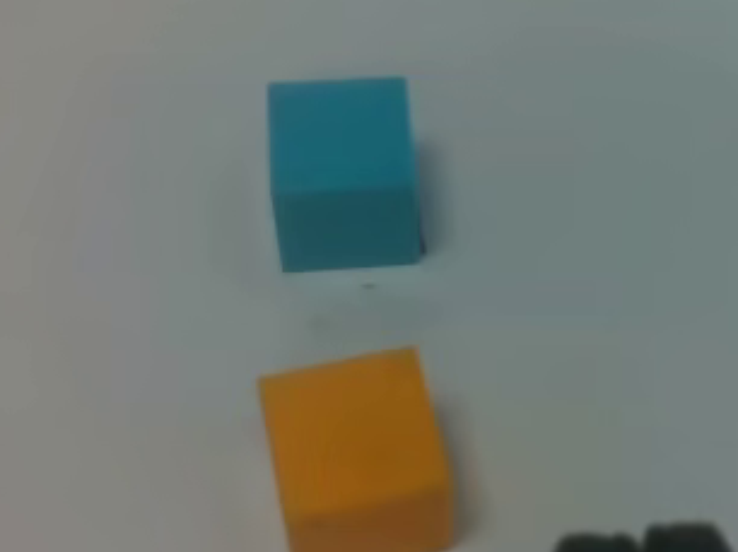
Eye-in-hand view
In this image, is the blue cube seen at (341, 136) narrower than 52 mm?

Yes

Give me the depth of the blue cube seen at (341, 136). Tell me briefly.

The estimated depth of the blue cube seen at (341, 136) from the camera is 421 mm.

